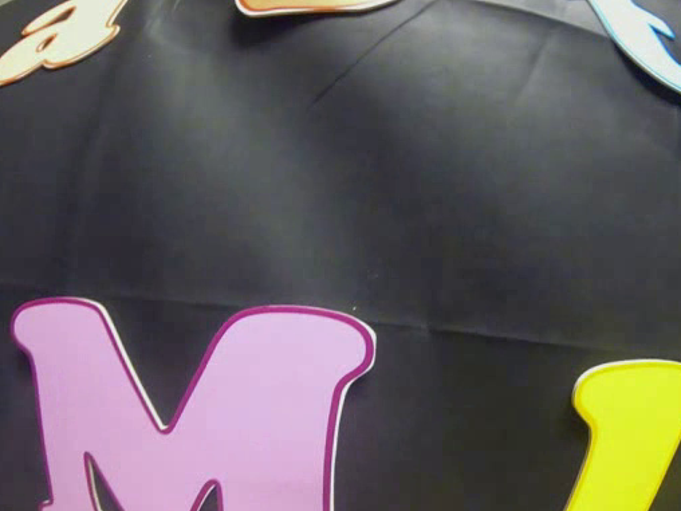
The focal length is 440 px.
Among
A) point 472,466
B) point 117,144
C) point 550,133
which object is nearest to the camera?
point 472,466

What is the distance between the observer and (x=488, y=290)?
306 millimetres

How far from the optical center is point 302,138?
34.7cm

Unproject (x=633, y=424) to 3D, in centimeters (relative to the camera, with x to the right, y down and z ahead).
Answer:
(24.6, 14.1, 26.8)

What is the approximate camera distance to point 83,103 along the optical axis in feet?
1.236

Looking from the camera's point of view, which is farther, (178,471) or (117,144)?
(117,144)

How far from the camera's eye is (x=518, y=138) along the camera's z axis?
0.331 m

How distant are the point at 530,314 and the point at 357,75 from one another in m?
0.271

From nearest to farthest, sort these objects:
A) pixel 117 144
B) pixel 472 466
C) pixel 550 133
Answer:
pixel 472 466
pixel 550 133
pixel 117 144

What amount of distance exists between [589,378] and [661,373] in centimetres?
7.5

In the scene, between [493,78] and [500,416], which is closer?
[500,416]

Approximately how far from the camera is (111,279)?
332 mm

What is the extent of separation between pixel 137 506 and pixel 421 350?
0.990ft

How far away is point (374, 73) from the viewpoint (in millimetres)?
357

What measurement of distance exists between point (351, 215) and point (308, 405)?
16.7 cm

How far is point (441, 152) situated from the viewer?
0.333 m

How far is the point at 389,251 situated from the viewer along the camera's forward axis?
0.320m

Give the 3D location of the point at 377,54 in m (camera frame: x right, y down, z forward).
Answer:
(0.034, -0.218, 0.362)

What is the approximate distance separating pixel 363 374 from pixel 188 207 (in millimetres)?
209

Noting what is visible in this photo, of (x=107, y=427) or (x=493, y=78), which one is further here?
(x=493, y=78)

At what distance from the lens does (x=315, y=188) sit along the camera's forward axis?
336 mm

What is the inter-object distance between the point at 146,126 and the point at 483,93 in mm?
303

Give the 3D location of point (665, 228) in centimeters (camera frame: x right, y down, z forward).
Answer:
(28.5, -4.7, 30.2)
